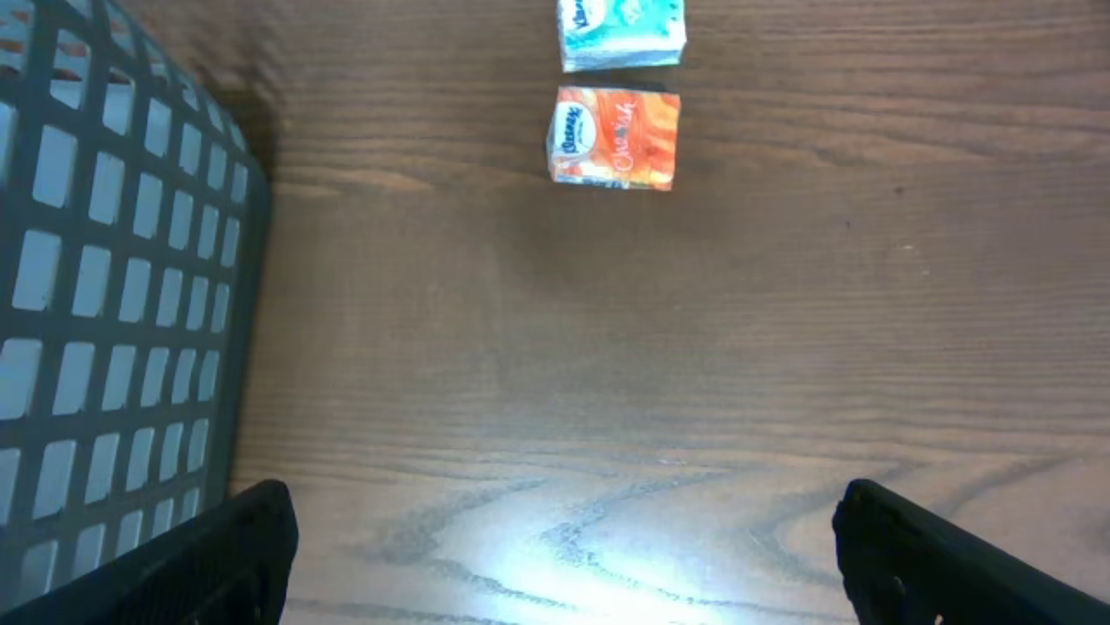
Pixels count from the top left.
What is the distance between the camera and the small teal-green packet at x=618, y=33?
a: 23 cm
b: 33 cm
b
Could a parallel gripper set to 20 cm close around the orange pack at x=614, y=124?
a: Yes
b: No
a
